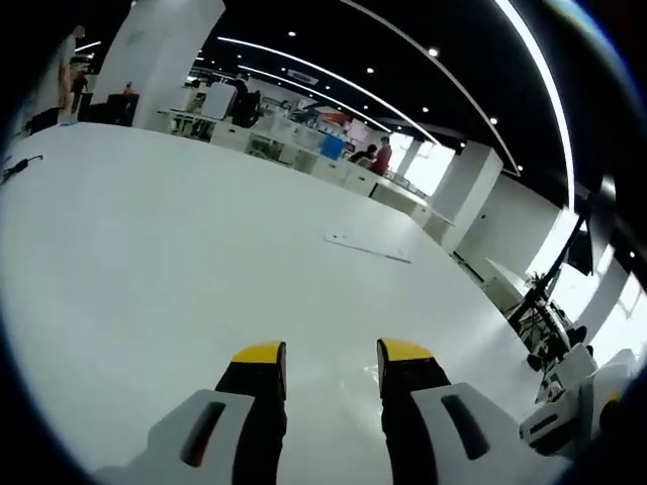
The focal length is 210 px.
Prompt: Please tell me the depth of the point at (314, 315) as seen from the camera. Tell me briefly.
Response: Along the camera's viewing axis, the point at (314, 315) is 28.0 centimetres out.

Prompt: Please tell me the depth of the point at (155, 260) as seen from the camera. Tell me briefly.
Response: Along the camera's viewing axis, the point at (155, 260) is 21.5 centimetres out.

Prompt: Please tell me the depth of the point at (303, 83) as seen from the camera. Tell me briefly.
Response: Along the camera's viewing axis, the point at (303, 83) is 488.8 centimetres out.

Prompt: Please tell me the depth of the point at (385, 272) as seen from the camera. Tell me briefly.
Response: Along the camera's viewing axis, the point at (385, 272) is 48.6 centimetres out.

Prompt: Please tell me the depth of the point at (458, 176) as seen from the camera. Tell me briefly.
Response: Along the camera's viewing axis, the point at (458, 176) is 373.7 centimetres out.

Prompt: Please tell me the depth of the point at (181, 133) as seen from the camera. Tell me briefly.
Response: Along the camera's viewing axis, the point at (181, 133) is 270.3 centimetres out.

